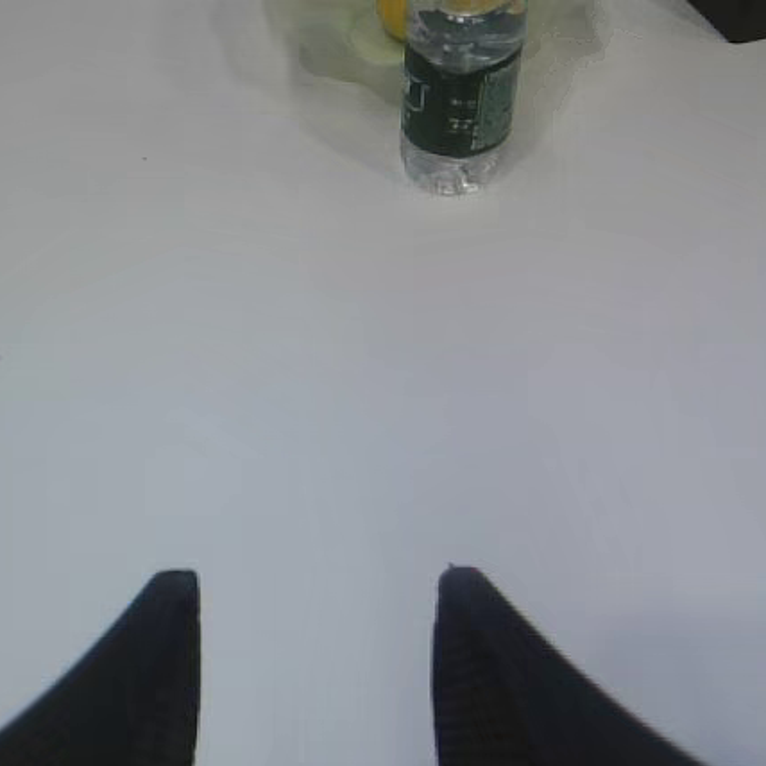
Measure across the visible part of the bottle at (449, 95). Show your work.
Real size ≈ 5.5 cm
Edge pixels: (405, 94), (512, 98)
Apparent size = √((512 − 405)² + (98 − 94)²) = 107 px
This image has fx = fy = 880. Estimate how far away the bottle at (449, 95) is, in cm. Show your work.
Distance = focal length × real size ÷ apparent size = 880 × 5.5 ÷ 107 = 45.2 cm
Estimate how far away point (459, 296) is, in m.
0.450
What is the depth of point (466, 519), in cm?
37.3
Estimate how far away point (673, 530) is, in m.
0.365
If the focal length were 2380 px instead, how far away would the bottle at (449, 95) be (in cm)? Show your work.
Distance = focal length × real size ÷ apparent size = 2380 × 5.5 ÷ 107 = 122.3 cm
